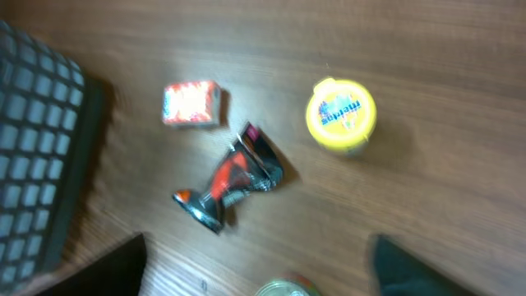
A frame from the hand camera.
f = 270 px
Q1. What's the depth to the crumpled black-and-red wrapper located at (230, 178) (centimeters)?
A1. 30.8 cm

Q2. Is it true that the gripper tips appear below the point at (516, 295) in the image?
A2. Nope

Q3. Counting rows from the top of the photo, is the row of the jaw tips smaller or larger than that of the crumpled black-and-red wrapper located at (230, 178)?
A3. Larger

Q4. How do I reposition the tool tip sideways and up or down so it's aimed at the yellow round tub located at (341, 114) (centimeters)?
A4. Right: 6.5 cm / up: 0.5 cm

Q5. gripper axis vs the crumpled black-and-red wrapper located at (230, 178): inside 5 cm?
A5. Nope

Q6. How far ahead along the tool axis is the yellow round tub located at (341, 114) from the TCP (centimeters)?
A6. 13.7 cm

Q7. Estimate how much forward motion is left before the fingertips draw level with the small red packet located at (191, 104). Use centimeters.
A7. 25.6 cm

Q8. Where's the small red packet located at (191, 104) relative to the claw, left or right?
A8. Left

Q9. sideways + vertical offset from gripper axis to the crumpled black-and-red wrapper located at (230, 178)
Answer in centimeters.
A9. Left: 3.6 cm / down: 8.9 cm

